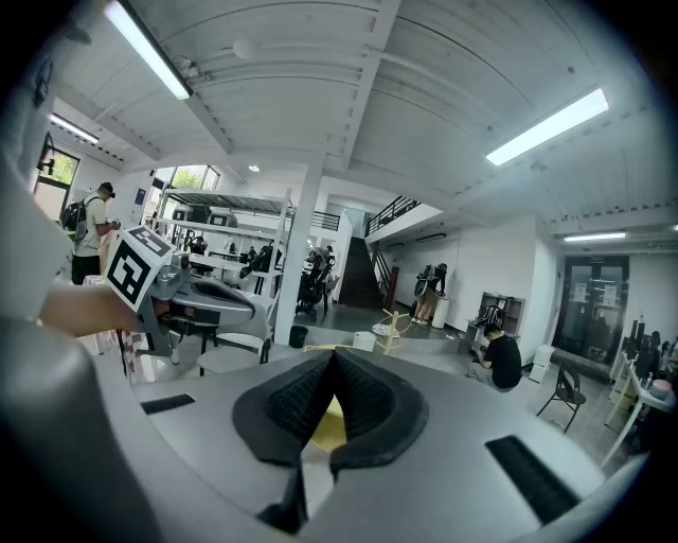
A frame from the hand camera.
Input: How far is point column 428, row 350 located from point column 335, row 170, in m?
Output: approx 3.421 m
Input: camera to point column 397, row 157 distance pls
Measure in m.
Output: Approximately 1.869 m.
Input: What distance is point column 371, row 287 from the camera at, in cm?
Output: Estimated at 488.1 cm.
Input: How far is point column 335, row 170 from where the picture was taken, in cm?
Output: 215.5 cm or so.
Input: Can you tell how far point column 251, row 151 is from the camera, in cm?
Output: Approximately 199.0 cm.
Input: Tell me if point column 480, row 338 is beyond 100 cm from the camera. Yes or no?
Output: yes
